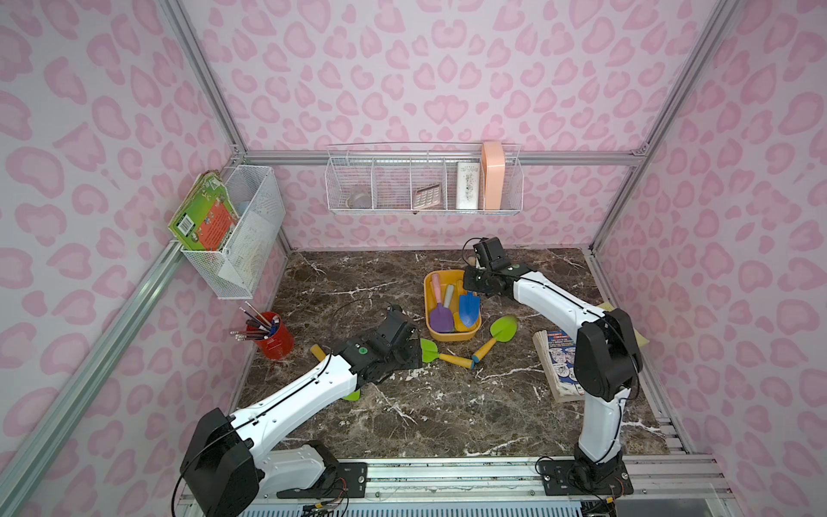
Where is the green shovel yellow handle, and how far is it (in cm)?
(503, 328), 101.3 cm
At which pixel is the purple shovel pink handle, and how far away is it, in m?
(442, 319), 1.016 m
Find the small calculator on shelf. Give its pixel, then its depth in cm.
(429, 195), 96.0 cm
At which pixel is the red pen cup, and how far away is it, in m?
(275, 340), 0.885 m
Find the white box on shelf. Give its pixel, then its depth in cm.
(467, 173), 93.6 cm
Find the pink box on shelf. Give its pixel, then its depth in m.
(494, 160), 0.828 m
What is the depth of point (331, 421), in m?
0.838
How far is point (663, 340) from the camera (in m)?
0.948
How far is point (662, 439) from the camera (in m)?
0.806
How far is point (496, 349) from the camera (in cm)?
96.4
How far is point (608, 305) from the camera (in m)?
1.068
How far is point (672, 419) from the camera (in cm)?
87.2
